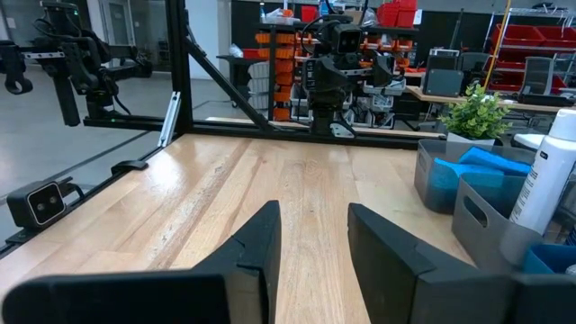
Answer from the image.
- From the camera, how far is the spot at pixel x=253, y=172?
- 568 millimetres
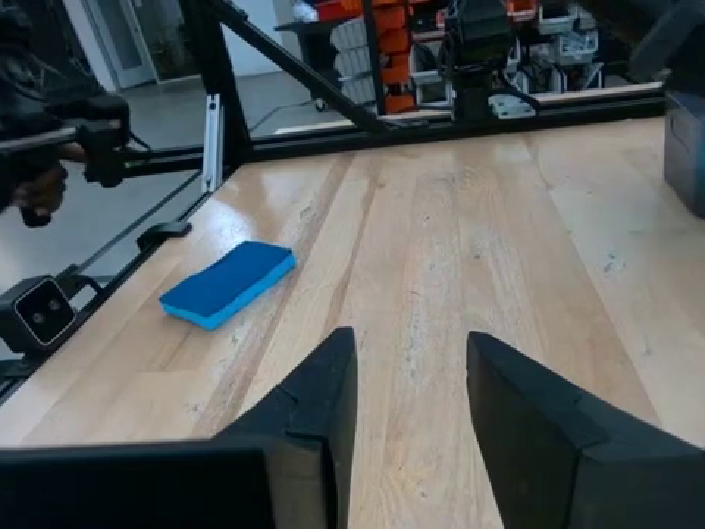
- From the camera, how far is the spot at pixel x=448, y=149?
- 651 millimetres
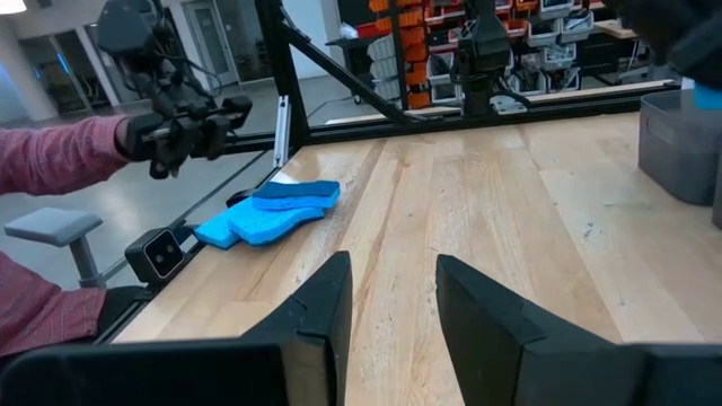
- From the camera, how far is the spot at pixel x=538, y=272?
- 320 millimetres
